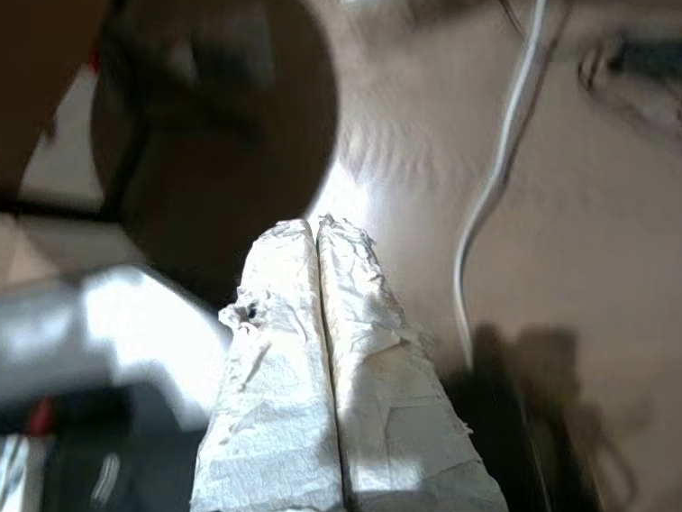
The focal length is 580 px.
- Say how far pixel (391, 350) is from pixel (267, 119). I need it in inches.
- 27.6 in
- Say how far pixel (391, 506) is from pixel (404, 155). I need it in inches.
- 27.5 in
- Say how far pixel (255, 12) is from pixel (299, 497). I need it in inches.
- 30.0 in
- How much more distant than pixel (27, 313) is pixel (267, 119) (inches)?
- 9.0 in
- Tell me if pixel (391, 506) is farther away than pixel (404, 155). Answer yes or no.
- No
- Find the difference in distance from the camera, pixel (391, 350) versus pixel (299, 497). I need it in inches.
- 0.8 in
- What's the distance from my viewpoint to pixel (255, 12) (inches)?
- 29.3 in
